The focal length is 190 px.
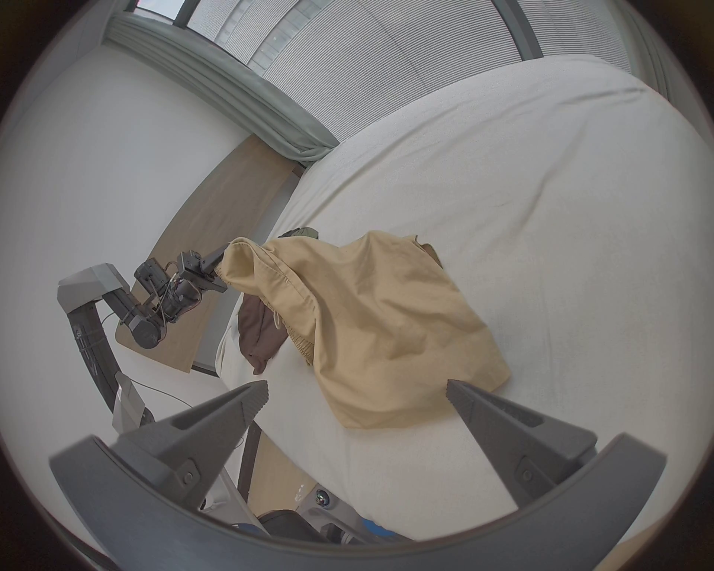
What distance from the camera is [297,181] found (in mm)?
1254

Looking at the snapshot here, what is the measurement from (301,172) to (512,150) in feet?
4.48

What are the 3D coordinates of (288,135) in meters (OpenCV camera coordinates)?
(-0.437, -0.960, 0.992)

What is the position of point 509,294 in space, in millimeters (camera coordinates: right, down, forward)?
(176, 10, 186)

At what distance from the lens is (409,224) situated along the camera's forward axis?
343mm

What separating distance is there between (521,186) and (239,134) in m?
1.53

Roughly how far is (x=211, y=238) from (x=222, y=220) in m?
0.12

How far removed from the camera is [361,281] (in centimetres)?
23.2

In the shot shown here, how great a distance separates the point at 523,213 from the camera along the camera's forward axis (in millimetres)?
204

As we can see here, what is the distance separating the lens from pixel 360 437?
221 millimetres

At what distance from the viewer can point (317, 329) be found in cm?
24.0

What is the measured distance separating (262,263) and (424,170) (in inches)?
15.54

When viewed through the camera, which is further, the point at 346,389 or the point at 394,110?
the point at 394,110

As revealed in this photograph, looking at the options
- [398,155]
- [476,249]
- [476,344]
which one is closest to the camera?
[476,344]

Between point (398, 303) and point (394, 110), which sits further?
point (394, 110)

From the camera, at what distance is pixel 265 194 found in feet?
3.42

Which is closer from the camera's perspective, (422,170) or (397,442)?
(397,442)

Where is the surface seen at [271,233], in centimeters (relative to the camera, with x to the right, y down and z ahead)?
(-45.1, -27.8, 94.8)

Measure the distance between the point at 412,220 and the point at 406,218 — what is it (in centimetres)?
1.8

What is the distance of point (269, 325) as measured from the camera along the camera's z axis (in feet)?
1.62

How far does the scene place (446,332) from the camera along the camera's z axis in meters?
0.19

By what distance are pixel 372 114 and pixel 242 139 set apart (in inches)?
33.89

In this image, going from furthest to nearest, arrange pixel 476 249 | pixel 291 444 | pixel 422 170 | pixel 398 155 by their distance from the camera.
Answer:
pixel 398 155 → pixel 422 170 → pixel 291 444 → pixel 476 249
